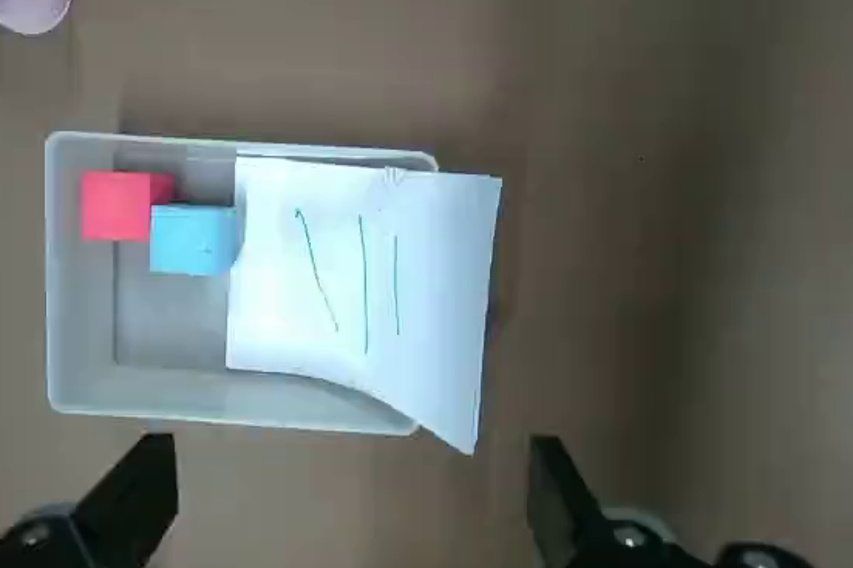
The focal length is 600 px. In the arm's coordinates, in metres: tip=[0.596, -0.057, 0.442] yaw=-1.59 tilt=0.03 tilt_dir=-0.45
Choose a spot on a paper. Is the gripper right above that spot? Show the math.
Paper: pixel (362, 269)
Where the gripper would land: (380, 265)
Error right in the picture: about -0.019 m
Error up in the picture: about -0.011 m
Picture right, in the arm's axes = (cos(yaw), sin(yaw)) = (cos(-1.59), sin(-1.59)) = (-0.019, -1.000)
Picture up, in the arm's axes = (-sin(yaw), cos(yaw)) = (1.000, -0.019)
Move = error right * picture right + error up * picture up = -0.019 * (-0.019, -1.000) + (-0.011) * (1.000, -0.019) = (-0.011, 0.019) m
Goal = tip + move = (0.596, -0.057) + (-0.011, 0.019) = (0.585, -0.038) m
Length of the move = sqrt((-0.011)^2 + 0.019^2) = 0.022 m
Lined up (within 0.02 m)? 0.022 >= 0.02, so no
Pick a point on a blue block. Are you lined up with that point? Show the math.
Blue block: pixel (193, 238)
Where the gripper would land: (380, 265)
Error right in the picture: about -0.167 m
Error up in the picture: about 0.025 m
Picture right, in the arm's axes = (cos(yaw), sin(yaw)) = (cos(-1.59), sin(-1.59)) = (-0.019, -1.000)
Picture up, in the arm's axes = (-sin(yaw), cos(yaw)) = (1.000, -0.019)
Move = error right * picture right + error up * picture up = -0.167 * (-0.019, -1.000) + 0.025 * (1.000, -0.019) = (0.028, 0.167) m
Goal = tip + move = (0.596, -0.057) + (0.028, 0.167) = (0.624, 0.110) m
Length of the move = sqrt(0.028^2 + 0.167^2) = 0.169 m
Lined up (within 0.02 m)? 0.169 >= 0.02, so no
